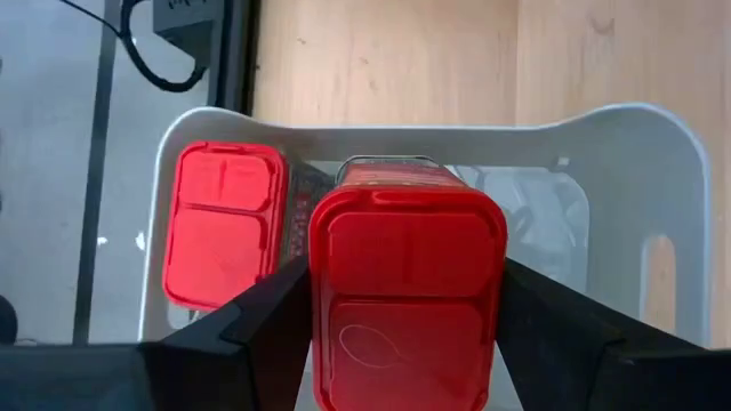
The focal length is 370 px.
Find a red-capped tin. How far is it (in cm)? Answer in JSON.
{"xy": [409, 230], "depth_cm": 8.2}
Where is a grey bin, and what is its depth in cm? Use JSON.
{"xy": [595, 178], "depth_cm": 18.4}
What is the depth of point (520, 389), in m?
0.09
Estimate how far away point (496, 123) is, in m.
0.20
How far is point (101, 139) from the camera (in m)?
1.41
